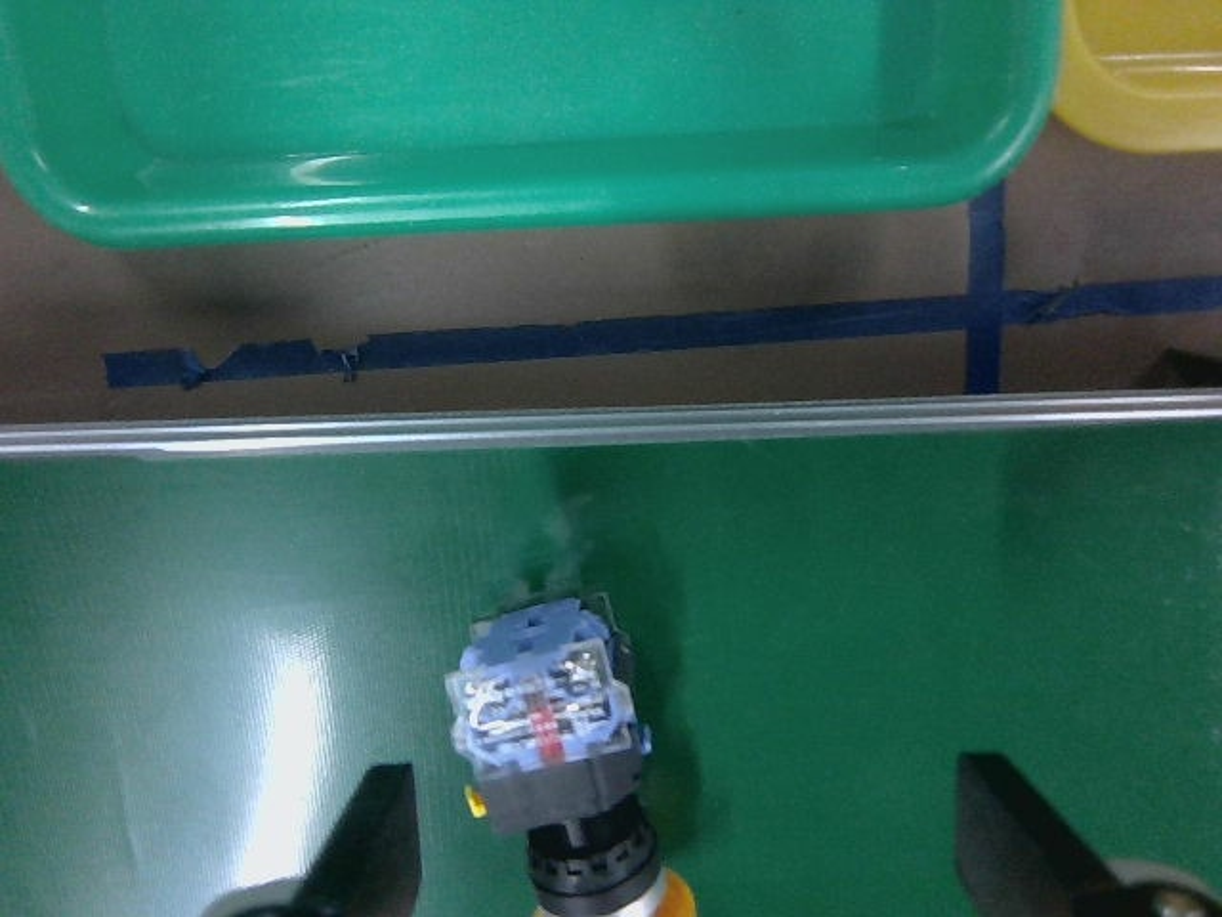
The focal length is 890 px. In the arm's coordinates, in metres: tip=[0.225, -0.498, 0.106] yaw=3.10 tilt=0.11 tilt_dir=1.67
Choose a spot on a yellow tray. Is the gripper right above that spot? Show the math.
Yellow tray: pixel (1138, 90)
Where the gripper would land: (662, 663)
Error right in the picture ≈ 0.115 m
Error up in the picture ≈ 0.128 m
Picture right, in the arm's axes = (cos(yaw), sin(yaw)) = (cos(3.10), sin(3.10)) = (-0.999, 0.042)
Picture up, in the arm's axes = (-sin(yaw), cos(yaw)) = (-0.042, -0.999)
Move = error right × picture right + error up × picture up = 0.115 × (-0.999, 0.042) + 0.128 × (-0.042, -0.999) = (-0.120, -0.123) m
Target = tip + move = (0.225, -0.498) + (-0.120, -0.123) = (0.105, -0.621) m
Distance to move = √((-0.120)² + (-0.123)²) = 0.172 m
Lined up (within 0.02 m)? 0.172 ≥ 0.02, so no
